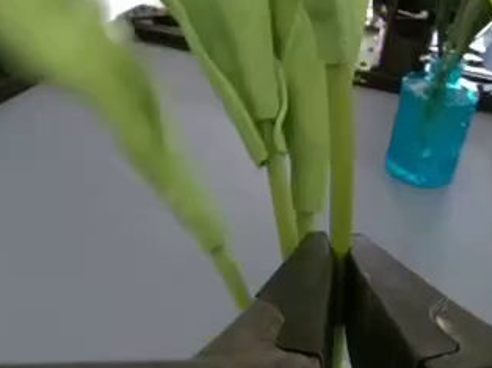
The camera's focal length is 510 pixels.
need width of the blue vase
A. 2.3 inches
B. 3.5 inches
C. 5.3 inches
A
Measure the blue vase for me, longest side.
A. 2.0 inches
B. 6.3 inches
C. 1.2 inches
D. 3.6 inches
D
